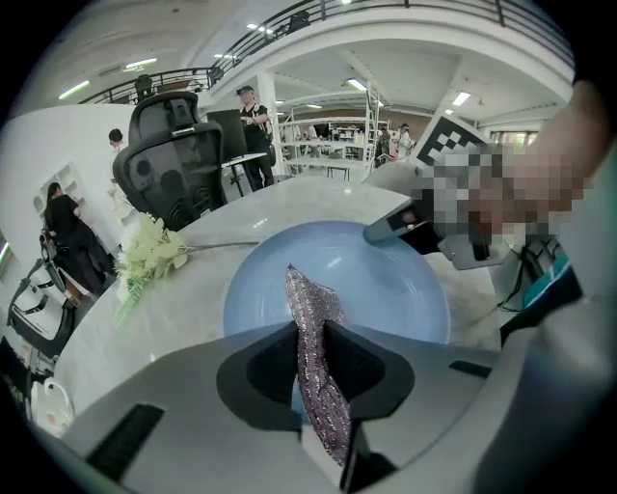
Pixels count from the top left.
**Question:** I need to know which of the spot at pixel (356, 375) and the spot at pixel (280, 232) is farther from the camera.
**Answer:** spot at pixel (280, 232)

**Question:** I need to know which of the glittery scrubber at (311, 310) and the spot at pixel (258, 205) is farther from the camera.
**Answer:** spot at pixel (258, 205)

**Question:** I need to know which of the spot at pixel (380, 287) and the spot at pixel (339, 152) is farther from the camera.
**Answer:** spot at pixel (339, 152)

